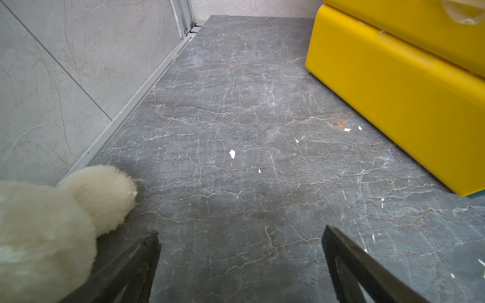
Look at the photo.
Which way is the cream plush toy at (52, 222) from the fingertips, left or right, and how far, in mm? 98 mm left
